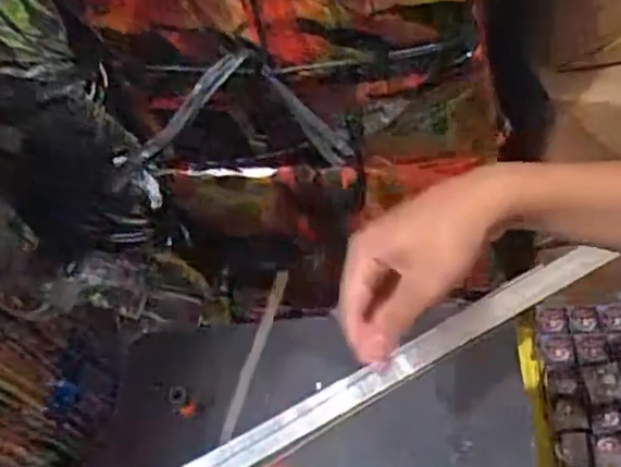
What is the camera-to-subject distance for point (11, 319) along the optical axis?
733 mm

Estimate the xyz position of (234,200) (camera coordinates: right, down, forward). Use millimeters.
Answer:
(-90, -41, 878)

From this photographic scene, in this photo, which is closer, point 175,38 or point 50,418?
point 175,38

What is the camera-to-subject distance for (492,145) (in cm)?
77.3

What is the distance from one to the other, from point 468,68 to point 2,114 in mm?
507

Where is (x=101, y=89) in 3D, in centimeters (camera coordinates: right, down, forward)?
(-23.4, -16.6, 83.6)

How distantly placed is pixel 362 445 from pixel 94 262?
405 millimetres

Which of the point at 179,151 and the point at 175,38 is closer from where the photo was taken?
the point at 175,38

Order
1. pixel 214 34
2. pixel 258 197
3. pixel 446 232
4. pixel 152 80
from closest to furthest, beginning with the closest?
pixel 446 232 < pixel 214 34 < pixel 152 80 < pixel 258 197

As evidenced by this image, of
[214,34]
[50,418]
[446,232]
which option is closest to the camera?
[446,232]

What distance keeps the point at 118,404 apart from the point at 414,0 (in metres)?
0.57

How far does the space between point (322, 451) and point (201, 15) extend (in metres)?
0.40

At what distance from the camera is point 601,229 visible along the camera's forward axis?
0.42 m

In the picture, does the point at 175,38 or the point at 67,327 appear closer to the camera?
the point at 175,38

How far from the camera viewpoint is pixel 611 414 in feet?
3.91

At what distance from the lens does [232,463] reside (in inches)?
26.36

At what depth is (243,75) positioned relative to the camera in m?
0.64

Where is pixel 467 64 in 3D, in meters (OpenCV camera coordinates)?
(0.151, -0.163, 0.651)

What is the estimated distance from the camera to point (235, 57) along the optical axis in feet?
2.05

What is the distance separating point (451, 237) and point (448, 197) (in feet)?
0.09

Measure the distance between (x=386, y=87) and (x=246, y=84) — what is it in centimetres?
13.1

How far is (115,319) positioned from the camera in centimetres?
87.2

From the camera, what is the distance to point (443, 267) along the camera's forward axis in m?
0.43
